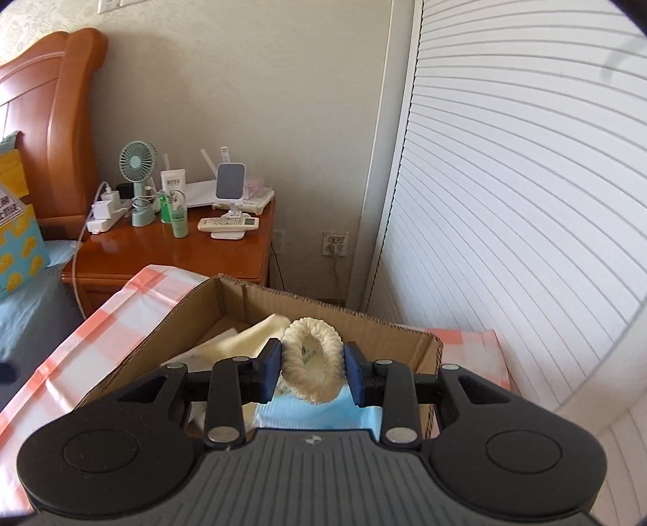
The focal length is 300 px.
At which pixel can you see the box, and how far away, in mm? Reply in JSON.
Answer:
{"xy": [227, 304], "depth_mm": 344}

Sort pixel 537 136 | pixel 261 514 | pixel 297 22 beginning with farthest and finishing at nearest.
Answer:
1. pixel 297 22
2. pixel 537 136
3. pixel 261 514

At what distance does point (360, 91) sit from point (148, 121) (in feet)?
1.994

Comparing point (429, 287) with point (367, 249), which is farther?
point (367, 249)

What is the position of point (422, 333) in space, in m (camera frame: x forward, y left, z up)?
(0.276, -0.103, -0.054)

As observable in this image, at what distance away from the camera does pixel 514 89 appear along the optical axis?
290 millimetres

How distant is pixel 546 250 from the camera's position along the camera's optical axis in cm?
28.1

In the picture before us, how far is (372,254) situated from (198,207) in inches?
22.53

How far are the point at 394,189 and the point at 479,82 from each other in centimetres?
45.1

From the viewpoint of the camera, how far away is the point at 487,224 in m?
0.406

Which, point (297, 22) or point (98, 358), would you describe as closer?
point (98, 358)

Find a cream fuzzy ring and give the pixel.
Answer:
[311, 360]

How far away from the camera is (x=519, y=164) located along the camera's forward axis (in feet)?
1.039

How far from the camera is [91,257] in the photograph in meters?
0.547

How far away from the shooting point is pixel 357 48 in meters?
0.626

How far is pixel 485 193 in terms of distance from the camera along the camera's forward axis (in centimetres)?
40.4

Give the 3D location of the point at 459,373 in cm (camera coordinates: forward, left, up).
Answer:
(8.3, -4.5, -3.0)

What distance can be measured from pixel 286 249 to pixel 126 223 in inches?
20.50

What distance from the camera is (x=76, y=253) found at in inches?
22.92
